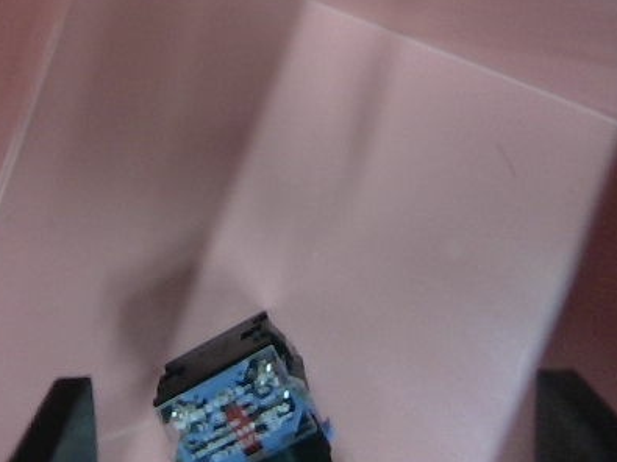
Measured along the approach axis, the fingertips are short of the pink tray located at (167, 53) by 0.044 metres.
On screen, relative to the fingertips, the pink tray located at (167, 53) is higher.
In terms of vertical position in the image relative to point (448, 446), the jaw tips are further up.
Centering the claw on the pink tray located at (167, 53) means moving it 0.036 metres left and 0.074 metres up.
